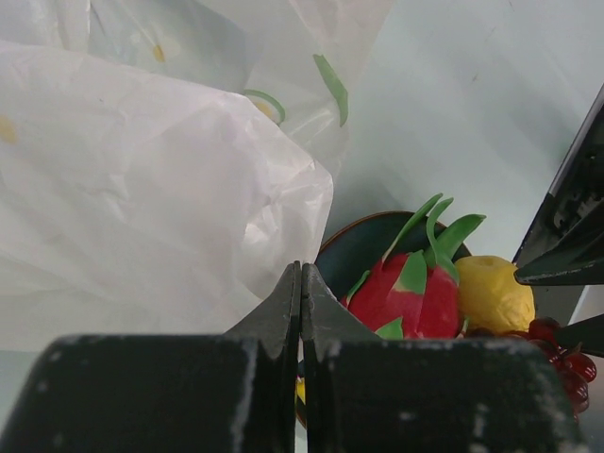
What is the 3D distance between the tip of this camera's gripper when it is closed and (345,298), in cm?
14.2

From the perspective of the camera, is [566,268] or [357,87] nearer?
[566,268]

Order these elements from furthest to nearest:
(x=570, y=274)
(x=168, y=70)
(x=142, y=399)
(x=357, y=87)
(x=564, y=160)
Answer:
1. (x=564, y=160)
2. (x=357, y=87)
3. (x=168, y=70)
4. (x=570, y=274)
5. (x=142, y=399)

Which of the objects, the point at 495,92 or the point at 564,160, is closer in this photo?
the point at 495,92

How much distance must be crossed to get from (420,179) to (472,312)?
136 mm

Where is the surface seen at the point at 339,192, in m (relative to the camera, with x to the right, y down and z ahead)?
(0.032, -0.029, 0.325)

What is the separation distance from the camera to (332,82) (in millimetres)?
321

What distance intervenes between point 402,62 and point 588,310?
0.389m

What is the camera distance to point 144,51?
0.270 metres

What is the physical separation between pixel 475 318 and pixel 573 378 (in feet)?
0.249

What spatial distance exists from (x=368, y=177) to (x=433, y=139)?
8.8cm

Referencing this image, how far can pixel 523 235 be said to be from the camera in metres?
0.416

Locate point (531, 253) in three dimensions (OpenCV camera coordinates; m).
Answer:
(0.265, 0.034, 0.419)

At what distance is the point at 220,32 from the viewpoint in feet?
0.940

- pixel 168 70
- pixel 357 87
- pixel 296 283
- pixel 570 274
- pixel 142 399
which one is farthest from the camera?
pixel 357 87

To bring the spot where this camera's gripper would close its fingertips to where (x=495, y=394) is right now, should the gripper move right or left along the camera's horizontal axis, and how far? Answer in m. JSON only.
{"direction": "right", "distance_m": 0.018}

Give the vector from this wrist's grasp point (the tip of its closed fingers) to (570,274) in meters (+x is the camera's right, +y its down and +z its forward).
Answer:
(0.150, 0.010, 0.051)

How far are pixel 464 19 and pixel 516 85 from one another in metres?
0.098

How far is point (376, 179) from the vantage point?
340 millimetres

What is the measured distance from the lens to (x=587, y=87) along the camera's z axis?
463 mm

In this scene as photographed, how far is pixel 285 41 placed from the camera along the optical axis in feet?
1.007

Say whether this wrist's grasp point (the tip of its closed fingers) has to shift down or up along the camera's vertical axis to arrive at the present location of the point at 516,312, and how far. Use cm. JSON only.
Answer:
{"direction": "down", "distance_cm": 5.3}

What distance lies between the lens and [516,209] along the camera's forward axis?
41.2 cm

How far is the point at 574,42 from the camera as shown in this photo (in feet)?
1.485

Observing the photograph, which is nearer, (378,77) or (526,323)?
(526,323)

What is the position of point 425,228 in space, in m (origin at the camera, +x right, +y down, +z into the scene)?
(0.105, 0.004, 0.314)

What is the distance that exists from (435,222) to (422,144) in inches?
3.34
